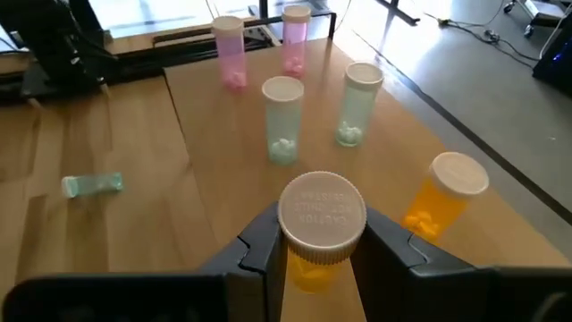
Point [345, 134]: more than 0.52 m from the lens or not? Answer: no
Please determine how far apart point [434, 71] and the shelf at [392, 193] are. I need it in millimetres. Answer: 2300 mm
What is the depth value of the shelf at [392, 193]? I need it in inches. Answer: 8.1 in
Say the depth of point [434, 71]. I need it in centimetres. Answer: 215.6 cm
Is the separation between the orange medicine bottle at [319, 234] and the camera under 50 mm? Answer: no
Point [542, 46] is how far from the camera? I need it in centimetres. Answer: 245.7 cm
